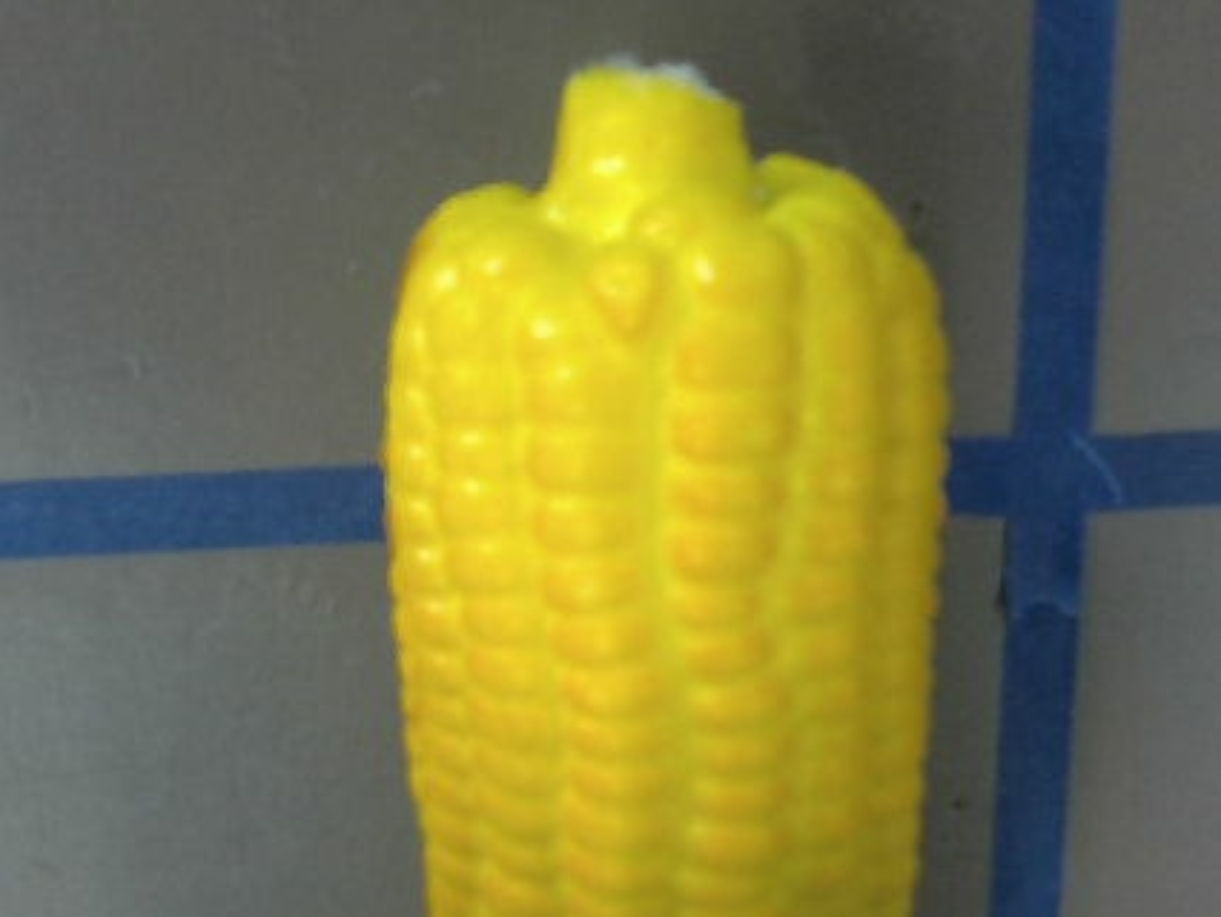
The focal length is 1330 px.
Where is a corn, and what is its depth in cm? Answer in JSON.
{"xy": [663, 694], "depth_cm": 9.9}
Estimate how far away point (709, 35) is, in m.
0.156
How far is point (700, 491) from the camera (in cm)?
9.4
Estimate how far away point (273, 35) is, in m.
0.154
